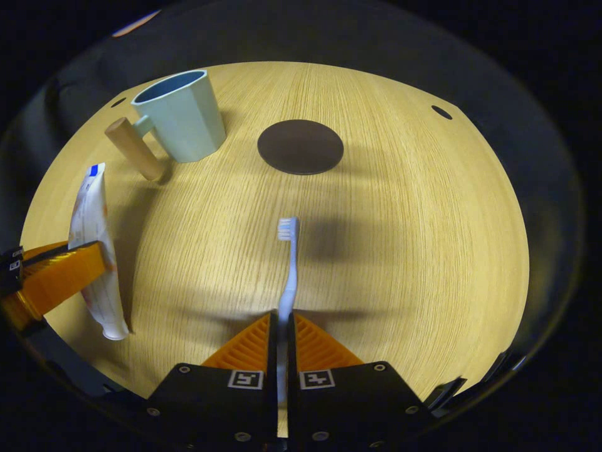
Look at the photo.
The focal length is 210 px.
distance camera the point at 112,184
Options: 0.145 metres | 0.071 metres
0.145 metres
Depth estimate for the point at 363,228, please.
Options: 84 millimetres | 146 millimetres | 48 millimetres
146 millimetres
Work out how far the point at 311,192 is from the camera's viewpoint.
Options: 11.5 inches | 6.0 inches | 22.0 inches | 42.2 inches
6.0 inches
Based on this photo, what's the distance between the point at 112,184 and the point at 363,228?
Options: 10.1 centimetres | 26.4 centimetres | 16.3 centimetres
26.4 centimetres
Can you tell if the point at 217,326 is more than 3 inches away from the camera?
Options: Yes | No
Yes
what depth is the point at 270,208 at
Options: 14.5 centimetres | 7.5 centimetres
14.5 centimetres
